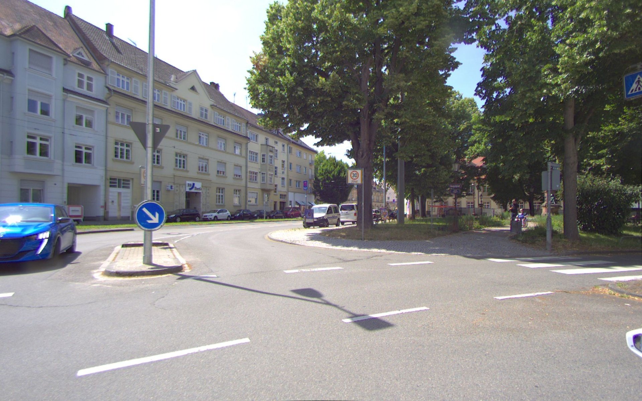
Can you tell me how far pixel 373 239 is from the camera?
1348 centimetres

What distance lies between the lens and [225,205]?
4128 cm

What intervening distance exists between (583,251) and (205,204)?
132ft

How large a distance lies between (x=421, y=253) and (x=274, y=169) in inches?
2040

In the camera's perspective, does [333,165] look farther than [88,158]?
Yes

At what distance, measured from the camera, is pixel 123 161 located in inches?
1302

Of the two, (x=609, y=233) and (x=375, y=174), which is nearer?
(x=609, y=233)

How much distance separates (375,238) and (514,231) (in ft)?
22.4

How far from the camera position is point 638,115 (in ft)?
57.8

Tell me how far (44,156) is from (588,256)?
34.7 metres

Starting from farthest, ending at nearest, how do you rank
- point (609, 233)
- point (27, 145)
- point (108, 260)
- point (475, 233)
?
point (27, 145) → point (609, 233) → point (475, 233) → point (108, 260)

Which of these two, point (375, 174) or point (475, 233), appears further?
point (375, 174)

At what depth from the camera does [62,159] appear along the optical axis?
27895mm

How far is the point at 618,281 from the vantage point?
21.2 feet

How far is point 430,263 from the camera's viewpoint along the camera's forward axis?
8.66 m

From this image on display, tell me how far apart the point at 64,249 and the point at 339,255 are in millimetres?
7875

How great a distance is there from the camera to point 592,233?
1695 centimetres

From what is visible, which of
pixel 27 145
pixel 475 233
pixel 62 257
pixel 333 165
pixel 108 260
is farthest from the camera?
pixel 333 165

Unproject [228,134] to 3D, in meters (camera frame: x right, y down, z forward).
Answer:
(-13.91, -9.56, 48.15)

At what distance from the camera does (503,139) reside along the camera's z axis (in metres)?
17.5

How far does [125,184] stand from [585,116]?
122 feet

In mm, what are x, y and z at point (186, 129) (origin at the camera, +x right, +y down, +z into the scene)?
(-16881, -8786, 40688)

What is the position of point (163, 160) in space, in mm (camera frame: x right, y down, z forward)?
(-18213, -4691, 37539)
